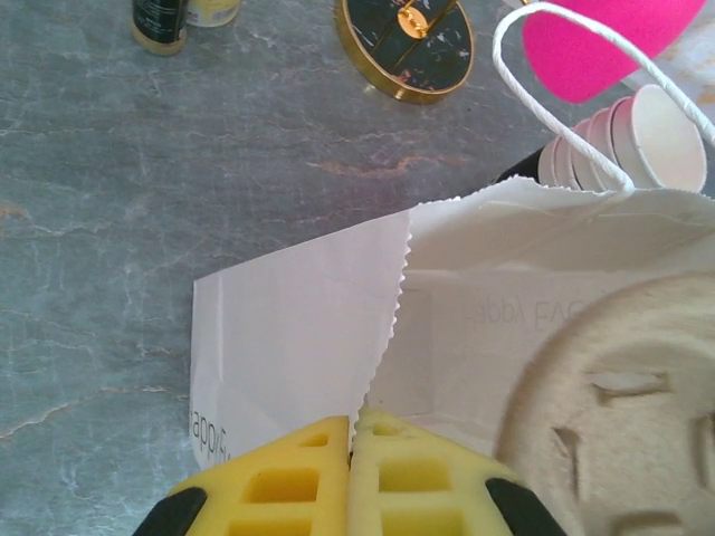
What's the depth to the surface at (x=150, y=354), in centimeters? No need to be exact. 31 centimeters.
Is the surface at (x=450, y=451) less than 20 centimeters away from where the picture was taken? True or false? True.
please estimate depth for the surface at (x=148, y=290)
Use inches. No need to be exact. 12 inches.
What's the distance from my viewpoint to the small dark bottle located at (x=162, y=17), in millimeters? 306 millimeters.
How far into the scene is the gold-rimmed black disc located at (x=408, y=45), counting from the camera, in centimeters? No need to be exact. 43 centimeters.
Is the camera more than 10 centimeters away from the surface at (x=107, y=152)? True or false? True.
